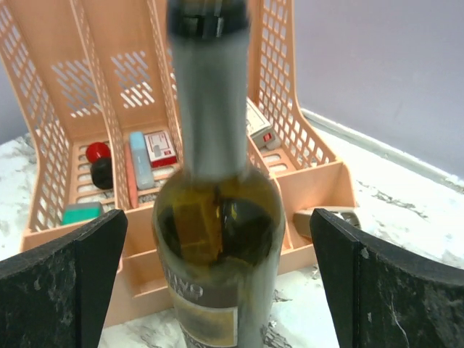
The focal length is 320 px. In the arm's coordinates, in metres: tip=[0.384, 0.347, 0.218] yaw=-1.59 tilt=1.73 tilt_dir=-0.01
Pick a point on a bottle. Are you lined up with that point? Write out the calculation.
Bottle: pixel (218, 209)
Where the gripper would land if lowered straight down: (219, 215)
Gap right in the picture ≈ 0.000 m
Gap up in the picture ≈ -0.005 m
Picture right, in the arm's axes = (cos(yaw), sin(yaw)) = (cos(-1.59), sin(-1.59)) = (-0.019, -1.000)
Picture up, in the arm's axes = (-sin(yaw), cos(yaw)) = (1.000, -0.019)
Move = gap right × picture right + gap up × picture up = 0.000 × (-0.019, -1.000) + (-0.005) × (1.000, -0.019) = (-0.005, 0.000) m
New position = tip + move = (0.384, 0.347) + (-0.005, 0.000) = (0.379, 0.347) m
Distance to move = √((-0.005)² + 0.000²) = 0.005 m
Lined up (within 0.02 m)? 0.005 < 0.02, so yes
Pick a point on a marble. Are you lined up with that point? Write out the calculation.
Marble: pixel (434, 220)
Where the gripper would land if lowered straight down: (219, 215)
Gap right in the picture ≈ 0.263 m
Gap up in the picture ≈ 0.162 m
Picture right, in the arm's axes = (cos(yaw), sin(yaw)) = (cos(-1.59), sin(-1.59)) = (-0.019, -1.000)
Picture up, in the arm's axes = (-sin(yaw), cos(yaw)) = (1.000, -0.019)
Move = gap right × picture right + gap up × picture up = 0.263 × (-0.019, -1.000) + 0.162 × (1.000, -0.019) = (0.157, -0.266) m
New position = tip + move = (0.384, 0.347) + (0.157, -0.266) = (0.541, 0.081) m
Distance to move = √(0.157² + (-0.266)²) = 0.309 m
Lined up (within 0.02 m)? 0.309 ≥ 0.02, so no
